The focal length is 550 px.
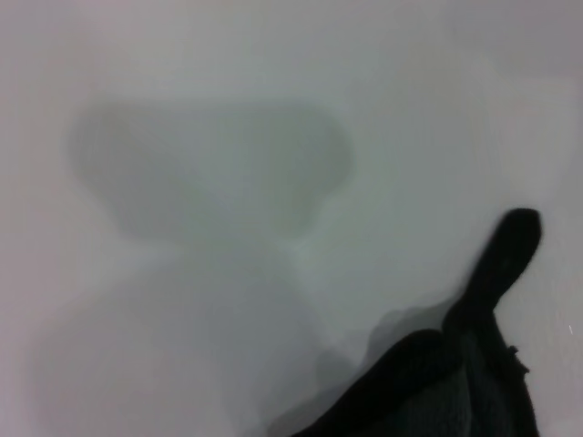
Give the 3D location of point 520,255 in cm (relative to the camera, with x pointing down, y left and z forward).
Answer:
(1.4, -9.4, 22.3)

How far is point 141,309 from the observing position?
0.20 metres

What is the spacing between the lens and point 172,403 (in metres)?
0.20

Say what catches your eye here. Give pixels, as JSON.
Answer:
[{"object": "rag", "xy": [455, 387]}]

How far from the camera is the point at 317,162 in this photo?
22.0 centimetres

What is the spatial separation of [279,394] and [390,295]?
5.6cm

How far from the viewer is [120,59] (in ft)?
0.72

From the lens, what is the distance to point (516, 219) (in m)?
0.23

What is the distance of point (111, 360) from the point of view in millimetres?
201

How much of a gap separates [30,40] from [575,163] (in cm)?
22.3

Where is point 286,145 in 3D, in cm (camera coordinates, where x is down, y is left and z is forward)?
(-3.0, 0.0, 22.0)

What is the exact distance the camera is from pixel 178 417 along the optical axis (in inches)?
7.90

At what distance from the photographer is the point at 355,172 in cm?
22.1

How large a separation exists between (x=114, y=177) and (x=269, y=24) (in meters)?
0.09

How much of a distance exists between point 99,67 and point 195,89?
1.47 inches
